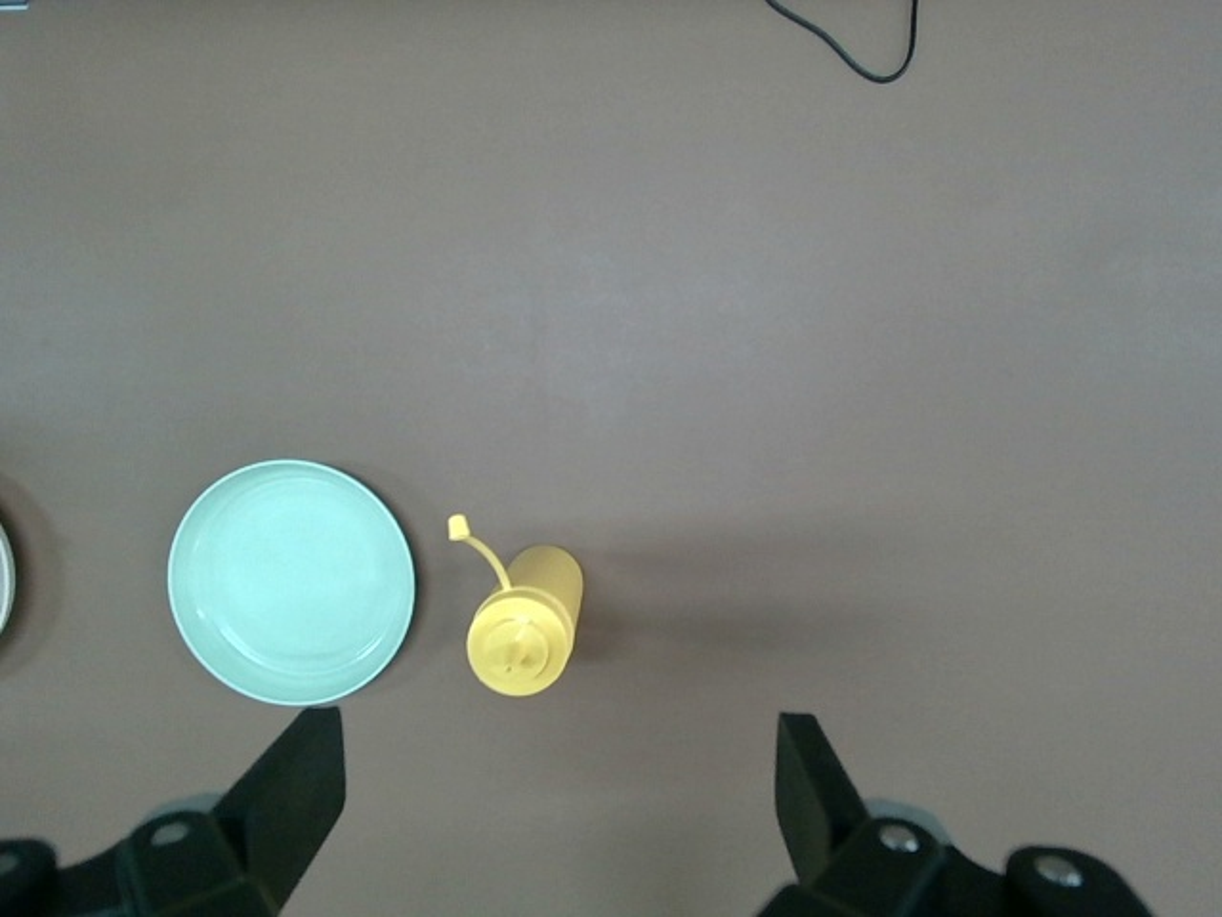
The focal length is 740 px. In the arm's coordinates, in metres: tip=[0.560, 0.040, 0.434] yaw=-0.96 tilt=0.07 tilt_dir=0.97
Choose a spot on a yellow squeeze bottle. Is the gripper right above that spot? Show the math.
Yellow squeeze bottle: at (524, 629)
Going straight down, the gripper lands at: (612, 510)
Offset right in the image ≈ -0.049 m
Offset up in the image ≈ -0.050 m
Image right, in the arm's axes = (cos(yaw), sin(yaw)) = (cos(-0.96), sin(-0.96)) = (0.574, -0.819)
Image up, in the arm's axes = (-sin(yaw), cos(yaw)) = (0.819, 0.574)
Move = offset right × image right + offset up × image up = -0.049 × (0.574, -0.819) + (-0.050) × (0.819, 0.574) = (-0.069, 0.011) m
Target = tip + move = (0.560, 0.040) + (-0.069, 0.011) = (0.491, 0.051) m
Length of the move = √((-0.069)² + 0.011²) = 0.070 m
Lined up (within 0.02 m)? 0.070 ≥ 0.02, so no
